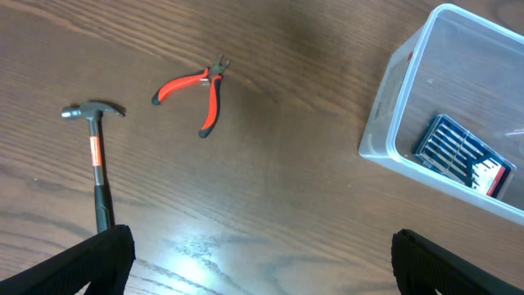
Still short of the pliers after the jaws advance 500 millimeters straight ahead? (yes/no)
no

Compute the lateral displacement of the pliers from the center of the fingertips. I need it in mm.
left: 70 millimeters

What's the spacing between the jaw tips and the hammer? I need it in mm.
320 millimeters

